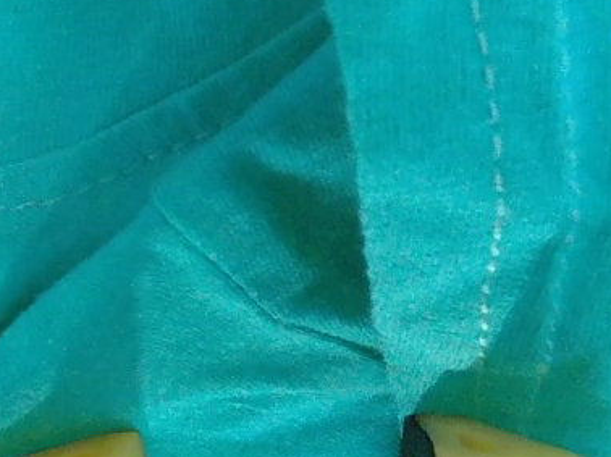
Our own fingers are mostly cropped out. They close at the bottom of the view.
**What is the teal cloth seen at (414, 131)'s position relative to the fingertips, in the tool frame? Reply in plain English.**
17 millimeters to the right, 47 millimeters up and 4 millimeters forward in the hand's frame.

